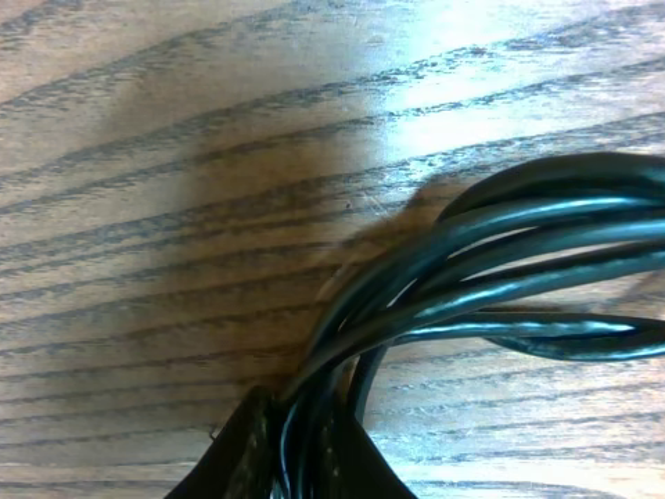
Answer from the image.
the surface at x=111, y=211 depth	8.7 cm
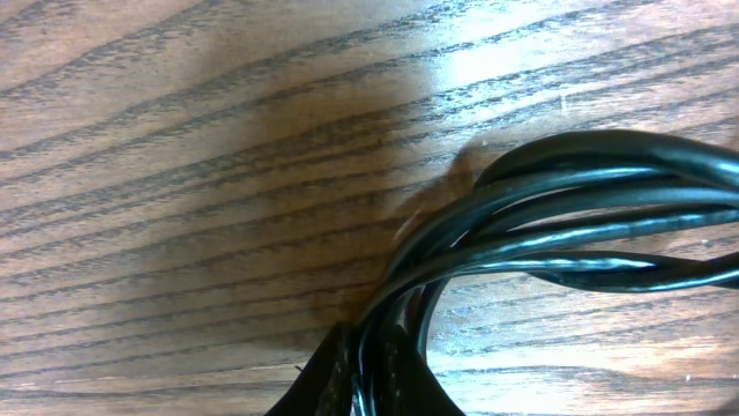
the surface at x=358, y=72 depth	8.1 cm
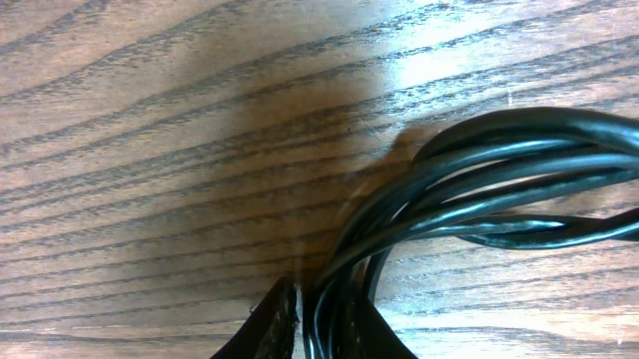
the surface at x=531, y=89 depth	8.2 cm
